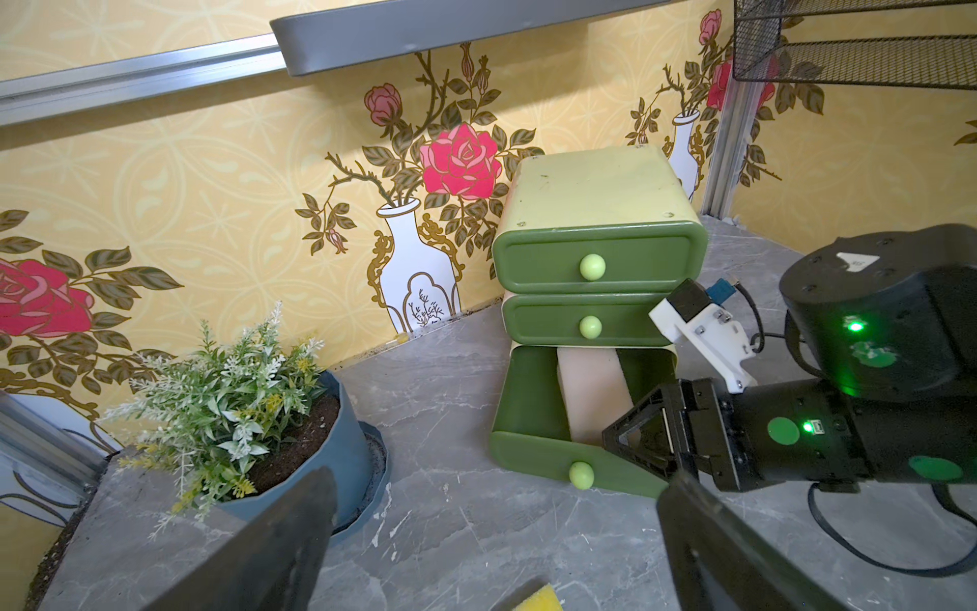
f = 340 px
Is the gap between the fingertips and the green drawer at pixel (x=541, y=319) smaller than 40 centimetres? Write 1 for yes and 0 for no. 1
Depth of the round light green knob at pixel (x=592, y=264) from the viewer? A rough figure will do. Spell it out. thirty centimetres
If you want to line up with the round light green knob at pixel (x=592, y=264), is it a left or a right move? right
